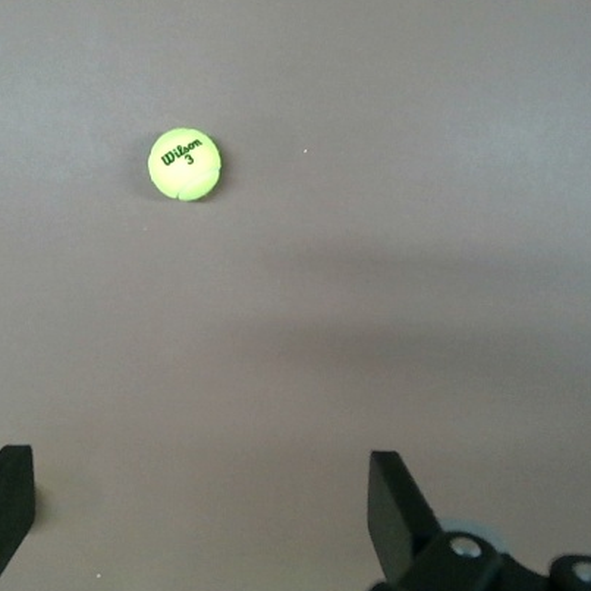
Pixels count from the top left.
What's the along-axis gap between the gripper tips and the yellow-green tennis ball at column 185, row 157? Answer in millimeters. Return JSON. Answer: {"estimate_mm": 373}
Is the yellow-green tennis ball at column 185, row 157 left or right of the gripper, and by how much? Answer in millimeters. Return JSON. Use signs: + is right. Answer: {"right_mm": -38}
